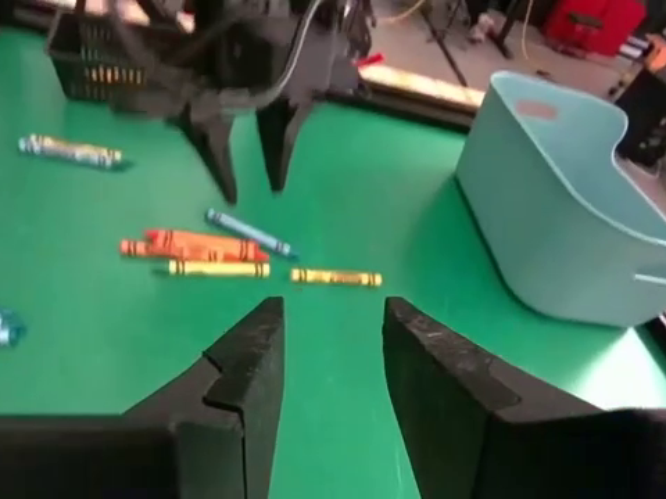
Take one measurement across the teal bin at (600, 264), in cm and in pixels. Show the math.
Actual size ≈ 26.2 cm
Edge pixels: (483, 101), (661, 312)
Apparent size = sqrt((661 - 483)^2 + (312 - 101)^2) = 276 px
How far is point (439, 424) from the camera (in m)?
0.076
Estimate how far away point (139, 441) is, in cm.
3.4
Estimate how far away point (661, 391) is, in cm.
38.4
